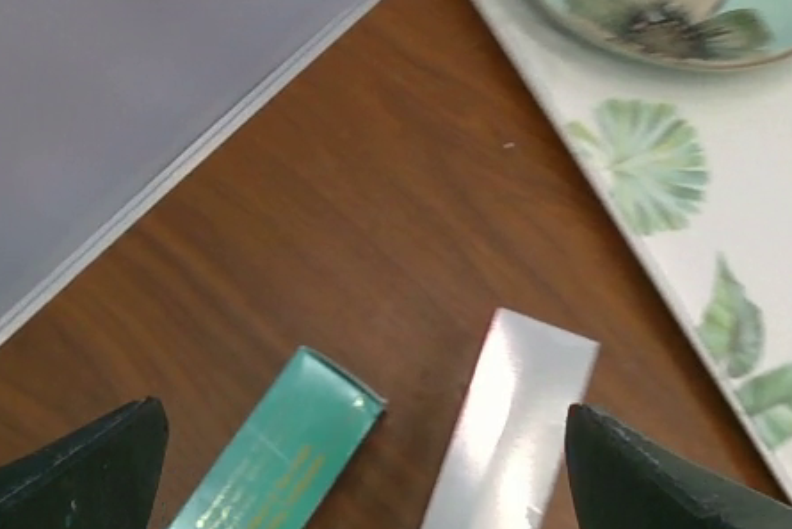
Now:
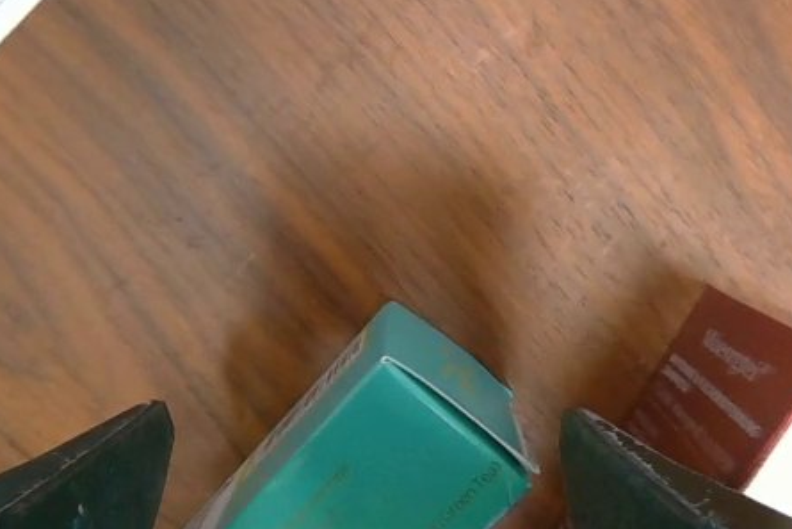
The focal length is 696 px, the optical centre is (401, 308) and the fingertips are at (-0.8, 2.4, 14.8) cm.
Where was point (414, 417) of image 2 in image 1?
[320, 378]
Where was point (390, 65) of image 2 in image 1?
[302, 244]
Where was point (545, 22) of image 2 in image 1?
[376, 219]
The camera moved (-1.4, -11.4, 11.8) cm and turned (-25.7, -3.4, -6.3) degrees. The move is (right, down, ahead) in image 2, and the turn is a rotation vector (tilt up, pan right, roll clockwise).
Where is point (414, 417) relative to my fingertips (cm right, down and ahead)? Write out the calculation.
Match in image 1: (320, 378)
Lens distortion: small
With the camera's turn undone = (320, 378) rotated by (25.7, 3.4, 6.3) degrees = (369, 49)
Parallax in y = 49 − 417 = -368 px
Pixels from centre = 49 − 308 = -259 px
Depth = (focal length × move down − pixels from centre × move ahead) / parallax = (696 × (-11.4) − (-259) × 11.8) / (-368) = (-7934.4 − (-3056.2)) / (-368) = -4878.2 / (-368) = 13.3 cm
Right of the camera = (x − centre x) × depth / focal length = (414 − 401) × 13.3 / 696 = 0.2 cm
Down from the camera = (y − centre y) × depth / focal length = (417 − 308) × 13.3 / 696 = 2.1 cm
Offset = (right, down, depth) − fingertips = (0.2, 2.1, 13.3) − (-0.8, 2.4, 14.8) = (1.0, -0.3, -1.5) cm
Would the fingertips close on that exact spot? maybe
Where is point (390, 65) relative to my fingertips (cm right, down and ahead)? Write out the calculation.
Match in image 1: (302, 244)
Lens distortion: small
With the camera's turn undone = (302, 244) rotated by (25.7, 3.4, 6.3) degrees = (360, -118)
Parallax in y = -118 − 65 = -183 px
Pixels from centre = -118 − 308 = -426 px
Depth = (focal length × move down − pixels from centre × move ahead) / parallax = (696 × (-11.4) − (-426) × 11.8) / (-183) = (-7934.4 − (-5026.8)) / (-183) = -2907.6 / (-183) = 15.9 cm
Right of the camera = (x − centre x) × depth / focal length = (390 − 401) × 15.9 / 696 = -0.3 cm
Down from the camera = (y − centre y) × depth / focal length = (65 − 308) × 15.9 / 696 = -5.6 cm
Offset = (right, down, depth) − fingertips = (-0.3, -5.6, 15.9) − (-0.8, 2.4, 14.8) = (0.5, -8.0, 1.1) cm
Would the fingertips close on that exact spot? no
